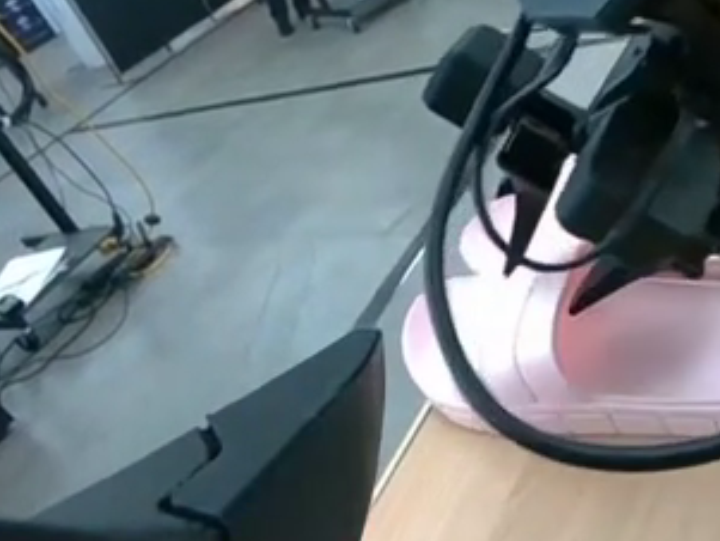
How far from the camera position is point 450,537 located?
0.371m

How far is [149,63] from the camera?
557.8cm

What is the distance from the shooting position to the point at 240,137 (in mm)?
3892

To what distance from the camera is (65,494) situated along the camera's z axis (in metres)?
2.247

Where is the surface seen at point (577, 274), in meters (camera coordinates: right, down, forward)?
(0.113, 0.002, 0.392)

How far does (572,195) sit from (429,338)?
0.182m

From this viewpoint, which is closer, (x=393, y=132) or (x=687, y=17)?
(x=687, y=17)

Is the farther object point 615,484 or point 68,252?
point 68,252

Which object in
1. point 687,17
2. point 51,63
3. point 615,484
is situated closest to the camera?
point 687,17

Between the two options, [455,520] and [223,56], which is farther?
[223,56]

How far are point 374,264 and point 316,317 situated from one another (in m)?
0.249

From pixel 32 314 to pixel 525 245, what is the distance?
2.924 metres

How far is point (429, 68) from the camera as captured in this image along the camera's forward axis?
3571mm

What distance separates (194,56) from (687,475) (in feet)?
17.908

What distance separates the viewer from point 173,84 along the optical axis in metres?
5.152

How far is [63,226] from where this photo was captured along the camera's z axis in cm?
335.0

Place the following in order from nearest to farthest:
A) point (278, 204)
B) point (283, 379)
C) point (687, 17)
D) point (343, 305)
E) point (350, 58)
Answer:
point (283, 379) → point (687, 17) → point (343, 305) → point (278, 204) → point (350, 58)

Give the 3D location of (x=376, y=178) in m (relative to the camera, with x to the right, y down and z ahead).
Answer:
(0.072, -0.346, 2.925)

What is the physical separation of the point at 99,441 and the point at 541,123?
89.12 inches

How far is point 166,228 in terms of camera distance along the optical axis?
11.113ft

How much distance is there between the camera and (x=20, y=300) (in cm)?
303.0

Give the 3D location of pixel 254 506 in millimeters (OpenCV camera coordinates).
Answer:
(-8, 19, 66)

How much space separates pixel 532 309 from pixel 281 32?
197.03 inches
